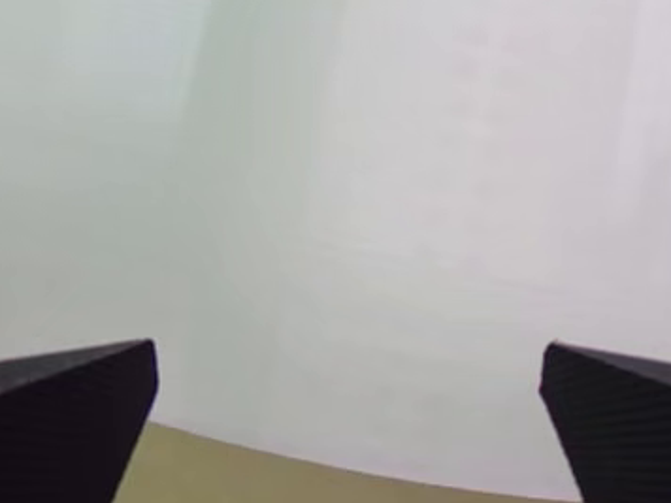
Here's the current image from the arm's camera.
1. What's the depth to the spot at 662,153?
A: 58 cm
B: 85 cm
A
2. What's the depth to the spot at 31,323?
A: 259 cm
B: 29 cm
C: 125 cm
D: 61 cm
D
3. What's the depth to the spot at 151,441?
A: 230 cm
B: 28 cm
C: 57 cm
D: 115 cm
C
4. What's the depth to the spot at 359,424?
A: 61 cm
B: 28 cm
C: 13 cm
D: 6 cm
A
